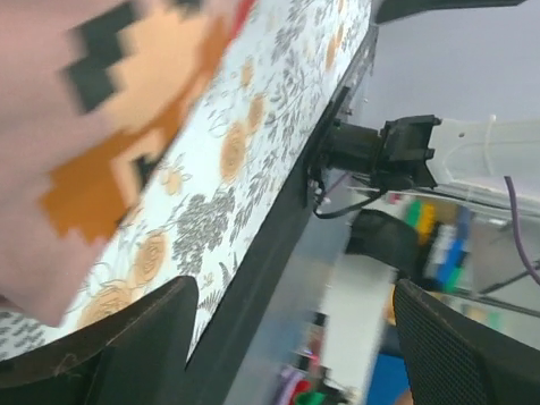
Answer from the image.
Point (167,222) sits 25.0 centimeters from the camera.
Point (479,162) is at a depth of 48.5 centimeters.
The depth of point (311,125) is 51.0 centimeters.
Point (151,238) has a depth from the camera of 23.7 centimeters.
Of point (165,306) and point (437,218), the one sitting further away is point (437,218).
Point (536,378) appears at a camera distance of 6.4 centimeters.
